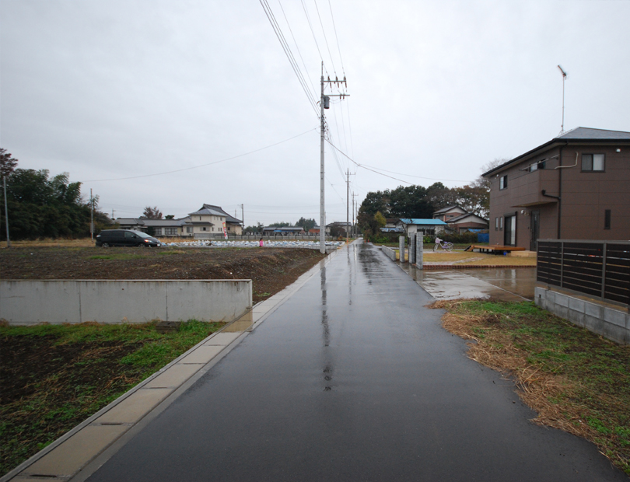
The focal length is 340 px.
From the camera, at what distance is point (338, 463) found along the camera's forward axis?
8.58 ft

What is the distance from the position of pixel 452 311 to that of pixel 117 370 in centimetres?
627

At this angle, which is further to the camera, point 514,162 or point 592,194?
point 514,162

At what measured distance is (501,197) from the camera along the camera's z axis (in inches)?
975

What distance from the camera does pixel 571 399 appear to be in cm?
347

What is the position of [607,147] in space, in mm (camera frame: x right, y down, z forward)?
(15531, -4984, 18344)

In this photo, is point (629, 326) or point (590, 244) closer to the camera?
point (629, 326)

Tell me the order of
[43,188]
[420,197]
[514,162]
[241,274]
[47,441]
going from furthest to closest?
[420,197], [43,188], [514,162], [241,274], [47,441]

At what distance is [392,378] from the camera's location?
13.6 ft

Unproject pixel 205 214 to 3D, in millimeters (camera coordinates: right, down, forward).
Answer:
(-21918, -5382, 69188)

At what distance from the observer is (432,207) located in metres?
69.1

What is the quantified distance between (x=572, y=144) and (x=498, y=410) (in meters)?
20.1

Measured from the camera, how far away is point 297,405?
353 centimetres

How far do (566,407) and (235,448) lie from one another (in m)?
3.11

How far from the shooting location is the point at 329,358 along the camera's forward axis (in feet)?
15.9

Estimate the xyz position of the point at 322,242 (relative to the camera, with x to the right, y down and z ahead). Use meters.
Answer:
(0.54, 0.09, 25.28)

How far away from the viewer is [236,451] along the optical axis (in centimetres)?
279

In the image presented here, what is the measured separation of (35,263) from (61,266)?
2.17m

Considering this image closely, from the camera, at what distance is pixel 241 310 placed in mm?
7156

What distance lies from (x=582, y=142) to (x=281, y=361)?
20.7m

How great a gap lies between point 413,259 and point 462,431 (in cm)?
1517

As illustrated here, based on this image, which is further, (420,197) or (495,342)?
(420,197)

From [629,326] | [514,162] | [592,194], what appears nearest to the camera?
[629,326]
